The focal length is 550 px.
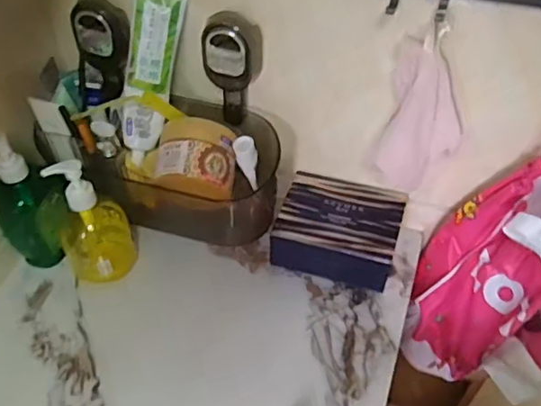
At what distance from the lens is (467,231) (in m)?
0.671

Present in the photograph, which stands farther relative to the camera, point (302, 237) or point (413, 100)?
point (302, 237)

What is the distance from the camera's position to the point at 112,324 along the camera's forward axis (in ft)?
2.162

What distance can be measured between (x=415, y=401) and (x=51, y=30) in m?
0.964

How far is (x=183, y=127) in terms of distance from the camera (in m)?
0.658

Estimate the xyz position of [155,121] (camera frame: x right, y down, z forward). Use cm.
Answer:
(-14.1, -9.7, 68.6)

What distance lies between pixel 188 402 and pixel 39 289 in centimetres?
25.6

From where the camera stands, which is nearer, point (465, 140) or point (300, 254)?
point (465, 140)

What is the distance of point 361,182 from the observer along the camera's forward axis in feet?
2.312

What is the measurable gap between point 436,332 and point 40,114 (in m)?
0.568

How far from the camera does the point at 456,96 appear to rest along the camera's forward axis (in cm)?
60.9

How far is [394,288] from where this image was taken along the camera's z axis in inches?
27.40

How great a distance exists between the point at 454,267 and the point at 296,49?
0.322m

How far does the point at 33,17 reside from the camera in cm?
65.5

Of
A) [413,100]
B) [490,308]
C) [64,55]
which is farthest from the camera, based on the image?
[64,55]

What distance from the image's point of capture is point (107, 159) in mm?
692

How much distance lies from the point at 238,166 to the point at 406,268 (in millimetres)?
258

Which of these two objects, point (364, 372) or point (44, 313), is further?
point (44, 313)

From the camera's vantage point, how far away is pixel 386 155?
24.82 inches

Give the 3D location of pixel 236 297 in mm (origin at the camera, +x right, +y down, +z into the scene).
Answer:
(-44, 122, 698)

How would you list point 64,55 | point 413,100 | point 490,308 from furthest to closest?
point 64,55
point 490,308
point 413,100

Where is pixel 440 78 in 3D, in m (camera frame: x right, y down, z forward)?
(0.167, -0.120, 0.566)

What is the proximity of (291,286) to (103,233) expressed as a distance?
25.6cm
